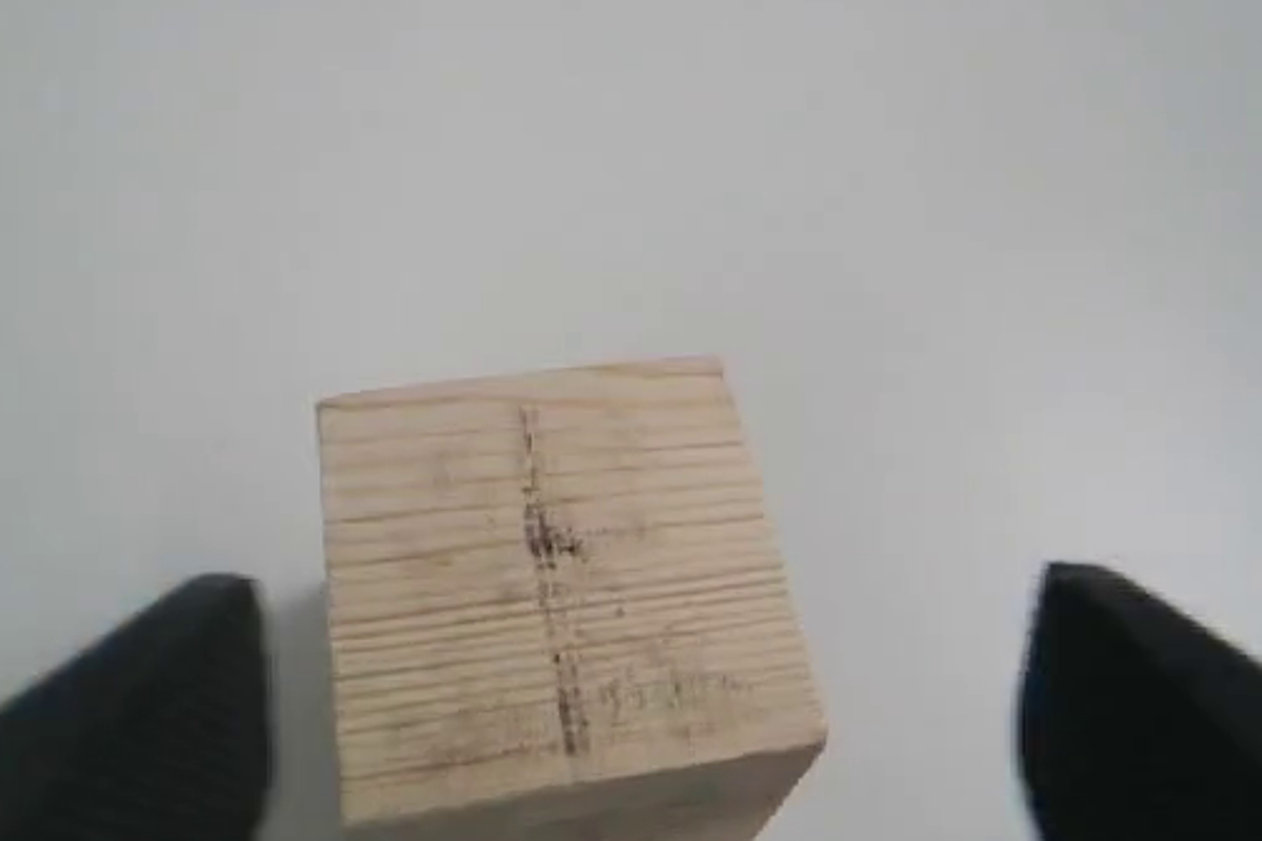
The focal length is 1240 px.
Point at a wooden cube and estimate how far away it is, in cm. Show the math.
Position in the image: (578, 703)
Endpoints: (336, 665), (784, 580)
Apparent size = sqrt((784 - 336)^2 + (665 - 580)^2) = 456 px
Actual size: about 8.0 cm
Depth = focal length * actual size / apparent size = 1240 * 8.0 / 456 = 21.8 cm
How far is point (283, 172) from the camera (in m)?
0.376
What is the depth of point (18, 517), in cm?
30.1
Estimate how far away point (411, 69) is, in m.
0.409
